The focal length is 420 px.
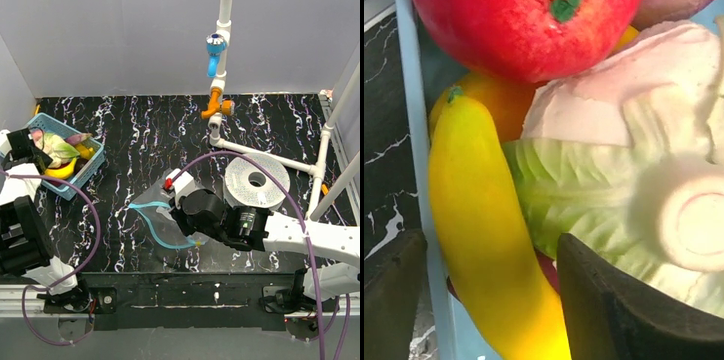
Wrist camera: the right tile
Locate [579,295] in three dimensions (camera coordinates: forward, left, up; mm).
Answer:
(104, -8, -28)

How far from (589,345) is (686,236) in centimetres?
5.8

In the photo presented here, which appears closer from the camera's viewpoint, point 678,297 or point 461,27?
point 461,27

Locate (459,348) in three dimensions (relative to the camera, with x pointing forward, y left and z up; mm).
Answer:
(228, 47, -94)

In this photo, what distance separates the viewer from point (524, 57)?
12.4cm

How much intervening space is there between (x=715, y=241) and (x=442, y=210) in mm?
85

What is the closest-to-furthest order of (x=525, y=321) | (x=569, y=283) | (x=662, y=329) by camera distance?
(x=662, y=329)
(x=569, y=283)
(x=525, y=321)

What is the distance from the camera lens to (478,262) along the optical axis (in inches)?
5.26

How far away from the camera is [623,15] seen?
0.421 feet

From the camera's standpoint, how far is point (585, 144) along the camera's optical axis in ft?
0.461

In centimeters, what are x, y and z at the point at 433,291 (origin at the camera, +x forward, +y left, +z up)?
(14.9, 4.0, -4.1)

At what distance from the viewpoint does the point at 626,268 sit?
0.478ft

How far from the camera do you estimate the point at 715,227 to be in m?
0.136

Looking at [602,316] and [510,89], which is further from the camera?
[510,89]

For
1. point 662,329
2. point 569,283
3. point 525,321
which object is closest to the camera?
point 662,329

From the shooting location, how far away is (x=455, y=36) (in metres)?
0.123

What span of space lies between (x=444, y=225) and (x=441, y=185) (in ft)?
0.043

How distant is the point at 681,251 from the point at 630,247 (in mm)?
16

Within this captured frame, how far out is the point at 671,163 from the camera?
135 millimetres

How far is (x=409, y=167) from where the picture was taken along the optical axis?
0.725 ft

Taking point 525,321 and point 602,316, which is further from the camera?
point 525,321

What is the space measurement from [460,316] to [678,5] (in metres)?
0.181

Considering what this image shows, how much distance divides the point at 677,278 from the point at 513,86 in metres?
0.087
